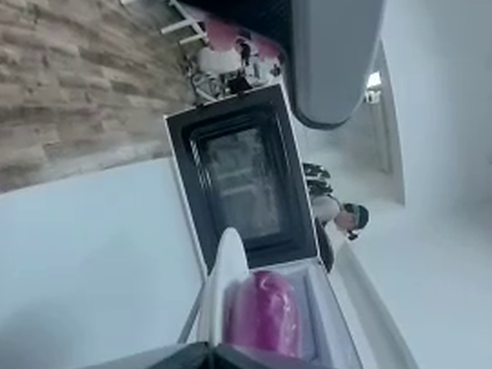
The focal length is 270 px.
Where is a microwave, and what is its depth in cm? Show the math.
Location: (235, 149)
Edges: (185, 197), (301, 169)
Size in the image = √((301 - 185)² + (197 - 169)²) = 119 px
Real size ≈ 24.1 cm
Depth = focal length · real size / size in the image = 270 · 24.1 / 119 = 54.7 cm
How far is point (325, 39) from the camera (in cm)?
8.3
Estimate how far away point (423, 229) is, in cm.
217.1
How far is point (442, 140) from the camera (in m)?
2.116
